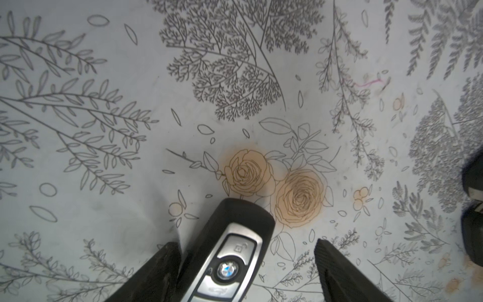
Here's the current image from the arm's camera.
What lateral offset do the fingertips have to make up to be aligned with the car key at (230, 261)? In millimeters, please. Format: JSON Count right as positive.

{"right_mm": -7}

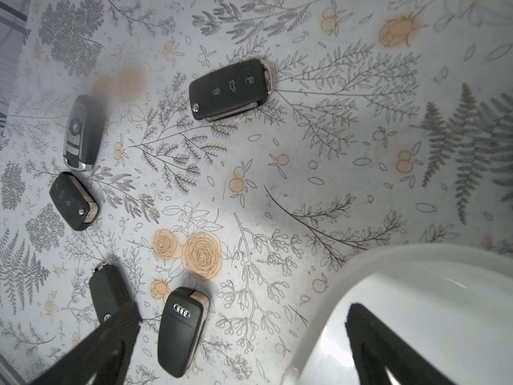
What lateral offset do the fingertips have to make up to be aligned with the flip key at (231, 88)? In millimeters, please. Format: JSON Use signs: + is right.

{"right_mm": -10}

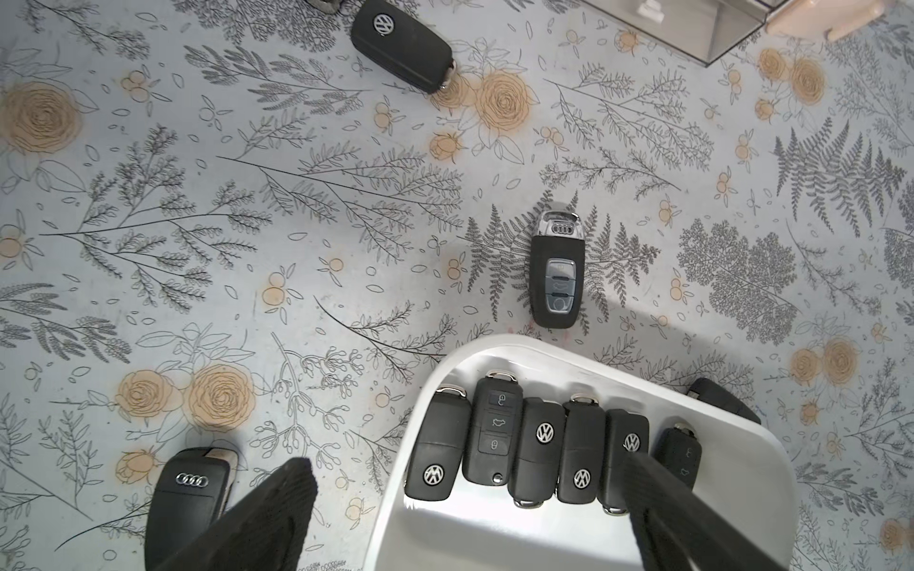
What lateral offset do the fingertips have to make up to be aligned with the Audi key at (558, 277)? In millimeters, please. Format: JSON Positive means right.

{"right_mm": 67}

